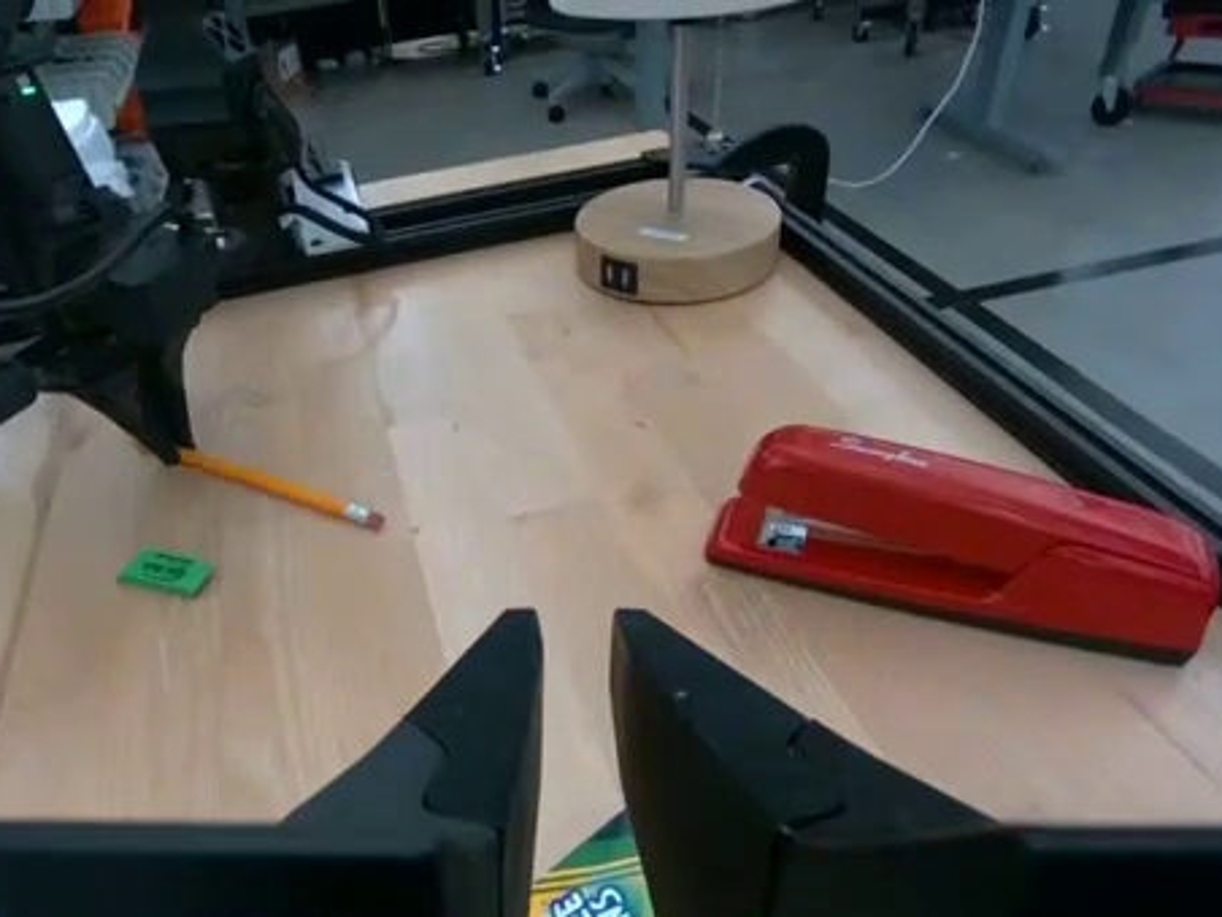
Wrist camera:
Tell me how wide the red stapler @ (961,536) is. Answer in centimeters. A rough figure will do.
Around 6 centimeters, I'd say.

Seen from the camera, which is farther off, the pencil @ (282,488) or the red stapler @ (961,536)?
The pencil is further.

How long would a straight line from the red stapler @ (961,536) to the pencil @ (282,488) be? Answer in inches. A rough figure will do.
Best guess: 12 inches.

